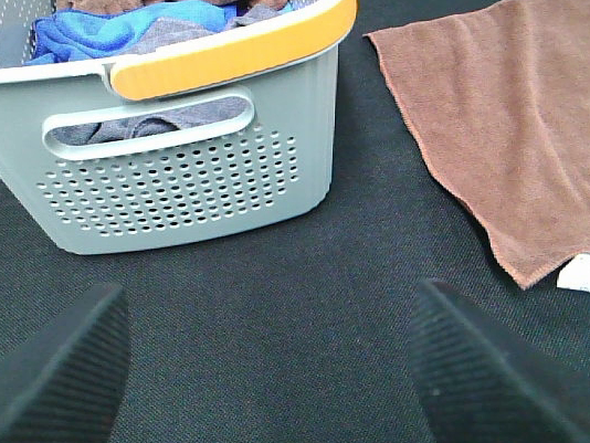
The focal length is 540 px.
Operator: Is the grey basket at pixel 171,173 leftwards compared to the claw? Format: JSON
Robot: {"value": true}
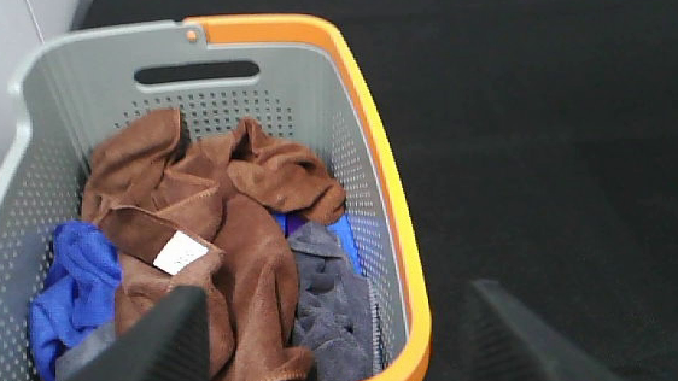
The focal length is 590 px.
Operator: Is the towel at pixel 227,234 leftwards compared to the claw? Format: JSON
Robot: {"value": true}
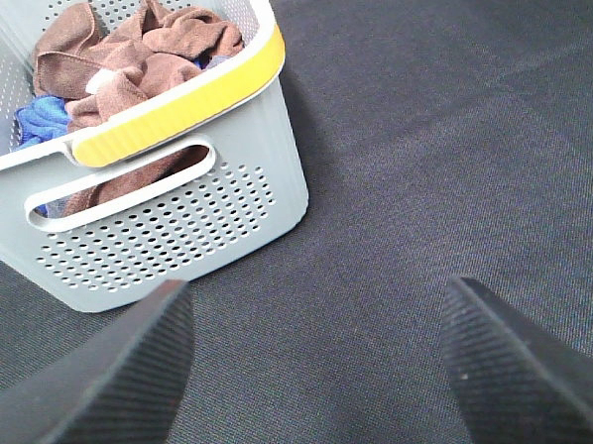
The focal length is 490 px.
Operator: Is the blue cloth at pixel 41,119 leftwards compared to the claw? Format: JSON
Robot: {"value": true}
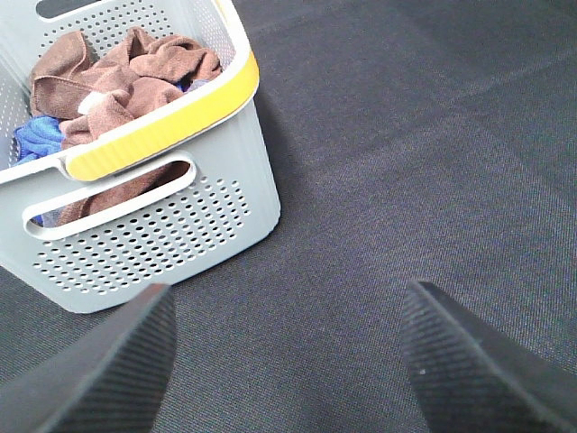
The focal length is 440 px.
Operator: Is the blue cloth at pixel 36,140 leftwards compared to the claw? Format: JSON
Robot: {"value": true}
